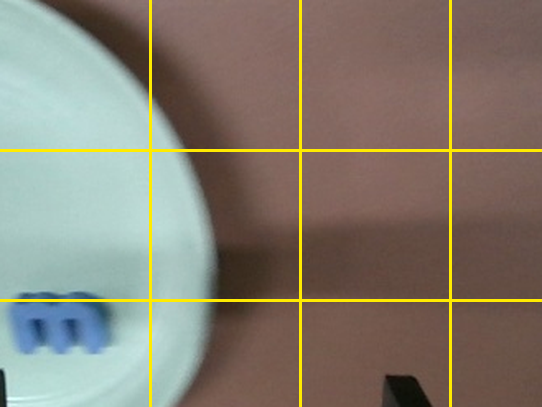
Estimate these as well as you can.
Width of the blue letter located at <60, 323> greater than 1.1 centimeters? Yep
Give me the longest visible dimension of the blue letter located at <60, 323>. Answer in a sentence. The estimate for the length of the blue letter located at <60, 323> is 4.0 centimeters.
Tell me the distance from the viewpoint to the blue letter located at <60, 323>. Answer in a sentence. The blue letter located at <60, 323> appears at a camera distance of 24.7 centimeters.
